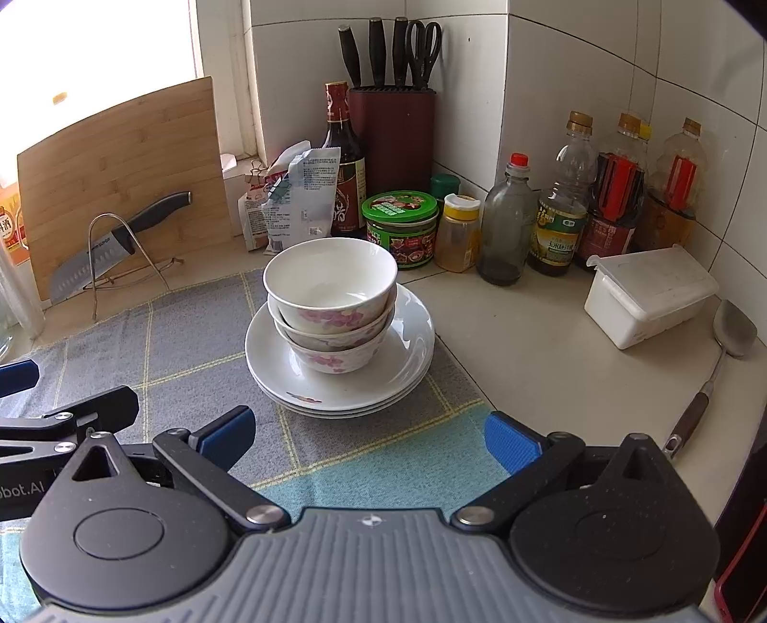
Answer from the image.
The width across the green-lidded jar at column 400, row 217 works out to 9.2cm.
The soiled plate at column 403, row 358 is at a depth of 33.4cm.
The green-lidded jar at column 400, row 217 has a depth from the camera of 43.0cm.
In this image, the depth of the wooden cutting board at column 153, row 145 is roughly 37.6cm.
